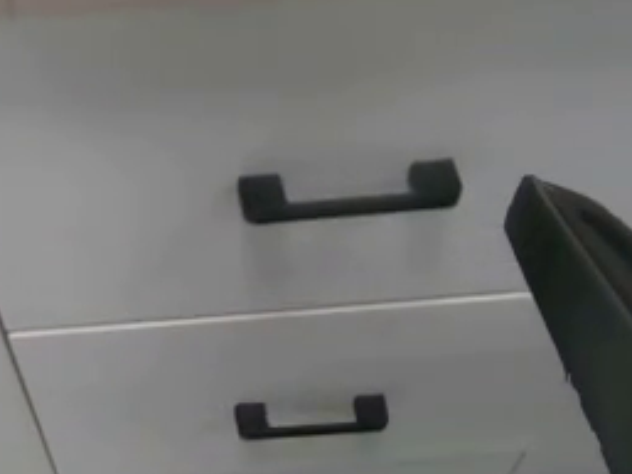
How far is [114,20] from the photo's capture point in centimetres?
28.1

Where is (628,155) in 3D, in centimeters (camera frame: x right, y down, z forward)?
(14.1, -3.8, 40.5)

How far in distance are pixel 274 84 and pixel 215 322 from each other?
165 mm

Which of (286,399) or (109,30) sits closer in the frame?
(109,30)

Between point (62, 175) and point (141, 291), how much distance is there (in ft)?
0.308

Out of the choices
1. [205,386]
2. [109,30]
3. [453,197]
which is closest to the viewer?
[109,30]

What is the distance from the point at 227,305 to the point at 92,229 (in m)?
0.097

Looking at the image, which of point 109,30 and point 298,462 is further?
point 298,462

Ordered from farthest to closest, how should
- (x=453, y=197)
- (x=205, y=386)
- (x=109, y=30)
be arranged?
(x=205, y=386), (x=453, y=197), (x=109, y=30)

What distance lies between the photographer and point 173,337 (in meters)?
0.446

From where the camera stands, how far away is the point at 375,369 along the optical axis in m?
0.515

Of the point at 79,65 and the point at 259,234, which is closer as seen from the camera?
the point at 79,65

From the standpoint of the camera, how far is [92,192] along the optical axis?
34.5cm

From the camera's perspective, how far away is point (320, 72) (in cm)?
32.3

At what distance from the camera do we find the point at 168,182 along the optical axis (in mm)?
352

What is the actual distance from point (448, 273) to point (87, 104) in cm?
22.5

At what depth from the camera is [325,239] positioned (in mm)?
406

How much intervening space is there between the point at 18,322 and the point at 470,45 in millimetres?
259

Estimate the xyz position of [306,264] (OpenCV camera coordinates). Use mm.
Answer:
(-7, 14, 419)

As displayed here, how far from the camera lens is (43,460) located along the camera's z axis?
0.533 meters

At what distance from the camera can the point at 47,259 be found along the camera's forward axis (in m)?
0.373

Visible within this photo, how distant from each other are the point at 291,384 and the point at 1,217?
0.758ft

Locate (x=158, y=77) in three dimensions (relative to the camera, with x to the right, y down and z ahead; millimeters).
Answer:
(-61, -62, 306)
